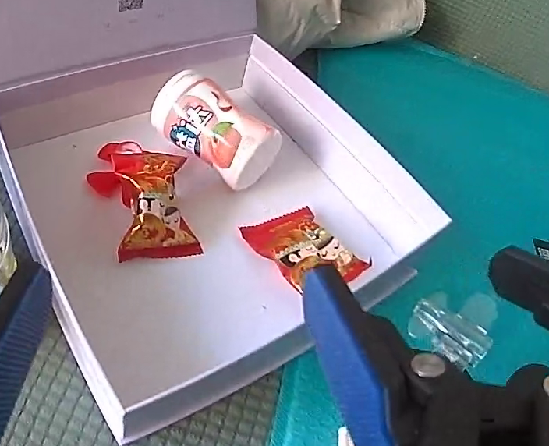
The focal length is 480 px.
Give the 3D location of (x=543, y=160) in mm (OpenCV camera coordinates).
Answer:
(308, -55, 481)

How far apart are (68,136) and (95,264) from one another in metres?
0.111

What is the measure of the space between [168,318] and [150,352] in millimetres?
24

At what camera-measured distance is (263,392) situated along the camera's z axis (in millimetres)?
259

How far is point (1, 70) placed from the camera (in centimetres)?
25.6

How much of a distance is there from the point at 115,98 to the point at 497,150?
38.2 centimetres

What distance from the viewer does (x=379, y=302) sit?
312 mm

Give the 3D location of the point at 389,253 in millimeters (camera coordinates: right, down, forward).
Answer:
(82, 23, 337)

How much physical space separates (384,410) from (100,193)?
26.4 centimetres

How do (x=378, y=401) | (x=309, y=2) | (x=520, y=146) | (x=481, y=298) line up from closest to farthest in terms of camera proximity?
(x=378, y=401) < (x=481, y=298) < (x=309, y=2) < (x=520, y=146)

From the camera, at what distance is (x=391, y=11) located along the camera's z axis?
1.592 ft

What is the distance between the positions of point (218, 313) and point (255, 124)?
0.123 m

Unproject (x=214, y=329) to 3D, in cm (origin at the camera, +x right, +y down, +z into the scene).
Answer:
(-3.2, 6.2, 27.0)

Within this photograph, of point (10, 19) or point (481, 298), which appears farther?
point (481, 298)

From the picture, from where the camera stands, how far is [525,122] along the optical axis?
1.711 ft

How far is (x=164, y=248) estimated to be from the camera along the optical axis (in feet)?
0.928

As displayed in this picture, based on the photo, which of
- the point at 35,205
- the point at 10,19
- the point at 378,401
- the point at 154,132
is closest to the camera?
the point at 378,401

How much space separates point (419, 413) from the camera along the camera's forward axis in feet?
0.255

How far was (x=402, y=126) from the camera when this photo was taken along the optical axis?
440mm

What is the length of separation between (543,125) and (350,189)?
0.350 metres

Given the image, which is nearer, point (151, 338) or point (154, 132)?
point (151, 338)

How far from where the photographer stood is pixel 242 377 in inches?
9.29

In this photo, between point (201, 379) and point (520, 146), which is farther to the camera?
point (520, 146)
